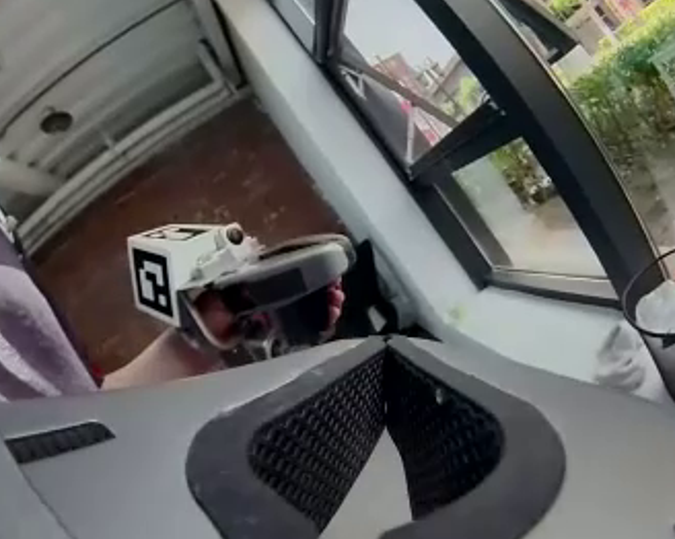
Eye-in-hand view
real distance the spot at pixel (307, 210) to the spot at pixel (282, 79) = 1.07 m.
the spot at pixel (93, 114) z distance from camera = 1.65 m.
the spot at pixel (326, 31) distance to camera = 0.96 m.
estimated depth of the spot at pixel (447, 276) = 1.34 m.
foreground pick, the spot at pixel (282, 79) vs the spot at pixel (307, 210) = The spot at pixel (282, 79).
